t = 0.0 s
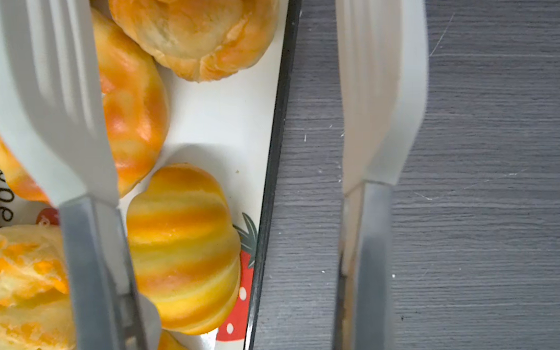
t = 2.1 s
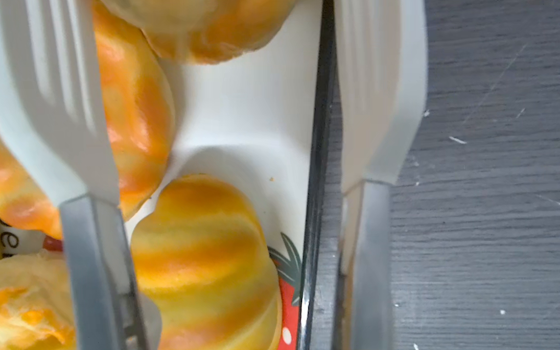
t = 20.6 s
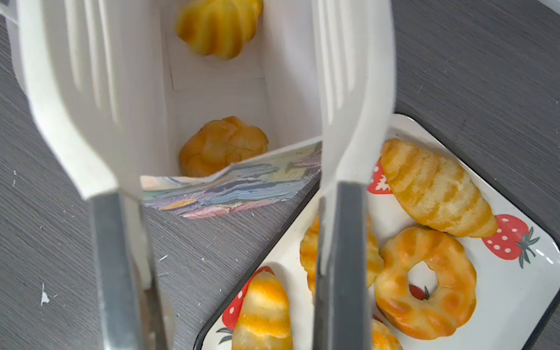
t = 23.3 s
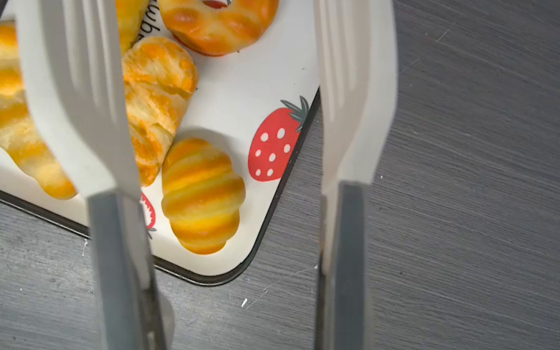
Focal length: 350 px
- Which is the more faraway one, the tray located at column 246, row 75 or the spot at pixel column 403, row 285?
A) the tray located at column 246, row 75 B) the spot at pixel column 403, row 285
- B
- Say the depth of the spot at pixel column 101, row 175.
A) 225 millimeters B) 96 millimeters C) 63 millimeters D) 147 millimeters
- C
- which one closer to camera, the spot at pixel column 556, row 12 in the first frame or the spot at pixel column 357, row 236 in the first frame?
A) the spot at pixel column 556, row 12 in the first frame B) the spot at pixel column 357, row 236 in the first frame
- B
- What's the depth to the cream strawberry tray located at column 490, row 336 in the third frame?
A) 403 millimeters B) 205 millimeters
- A
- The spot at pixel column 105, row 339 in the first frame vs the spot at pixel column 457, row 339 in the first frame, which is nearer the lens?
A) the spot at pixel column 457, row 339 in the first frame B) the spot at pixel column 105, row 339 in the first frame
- B
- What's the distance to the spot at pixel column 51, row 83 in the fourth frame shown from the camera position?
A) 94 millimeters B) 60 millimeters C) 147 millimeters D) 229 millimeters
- B
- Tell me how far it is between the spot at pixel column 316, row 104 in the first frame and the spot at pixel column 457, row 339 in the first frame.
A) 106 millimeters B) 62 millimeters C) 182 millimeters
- C
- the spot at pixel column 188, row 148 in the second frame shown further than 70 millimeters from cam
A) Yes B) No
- A
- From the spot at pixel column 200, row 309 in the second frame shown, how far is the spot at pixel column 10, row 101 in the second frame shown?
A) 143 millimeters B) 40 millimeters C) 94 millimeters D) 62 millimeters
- C
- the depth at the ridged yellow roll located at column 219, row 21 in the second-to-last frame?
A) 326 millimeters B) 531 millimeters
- A
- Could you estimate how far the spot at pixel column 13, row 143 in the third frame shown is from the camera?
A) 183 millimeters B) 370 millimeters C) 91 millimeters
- B
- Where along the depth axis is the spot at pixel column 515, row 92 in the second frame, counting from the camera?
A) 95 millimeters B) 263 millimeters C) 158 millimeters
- C
